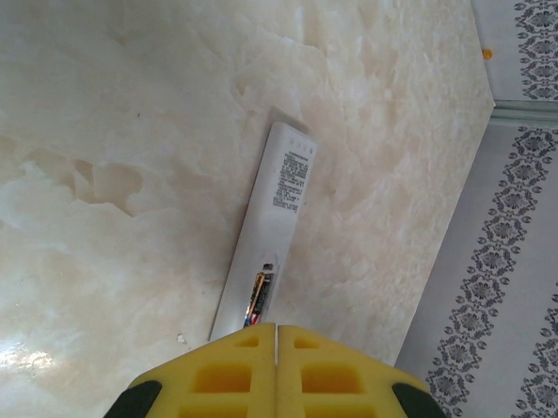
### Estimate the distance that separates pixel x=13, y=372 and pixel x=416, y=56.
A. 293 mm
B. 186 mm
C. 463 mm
C. 463 mm

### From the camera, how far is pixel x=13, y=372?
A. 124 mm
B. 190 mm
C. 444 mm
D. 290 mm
B. 190 mm

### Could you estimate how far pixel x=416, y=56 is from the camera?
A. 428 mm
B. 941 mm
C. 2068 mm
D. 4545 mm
A. 428 mm

